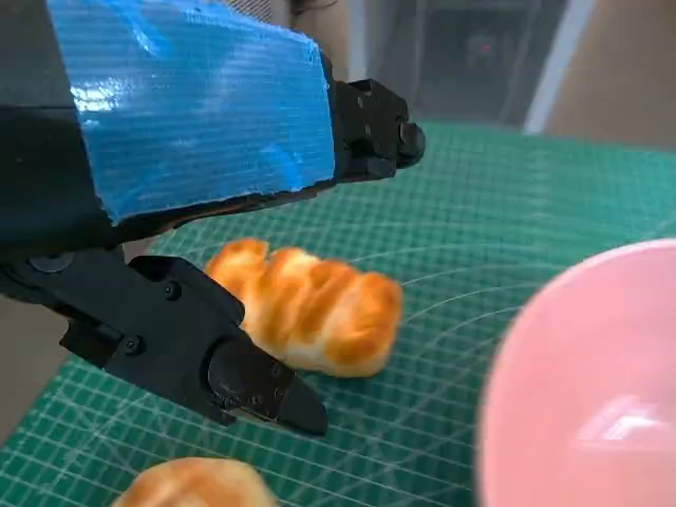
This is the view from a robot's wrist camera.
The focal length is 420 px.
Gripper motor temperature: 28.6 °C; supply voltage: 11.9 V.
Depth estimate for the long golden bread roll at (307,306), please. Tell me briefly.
It's 21.0 centimetres away.

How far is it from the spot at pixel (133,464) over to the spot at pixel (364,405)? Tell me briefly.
Around 12.0 centimetres, point to point.

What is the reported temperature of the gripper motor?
The reported temperature of the gripper motor is 28.6 °C.

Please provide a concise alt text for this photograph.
A black robotic gripper with blue tape is positioned above a green cutting mat holding bread-like items and a pink bowl-like container.

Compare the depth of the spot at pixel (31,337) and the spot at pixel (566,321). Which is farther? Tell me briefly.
The farther one is the spot at pixel (31,337).

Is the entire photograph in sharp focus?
No, parts of the photograph, including the background, are noticeably blurred.

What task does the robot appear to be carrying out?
The robot appears to be reaching for a bread-like item, possibly to place it in the pink container.

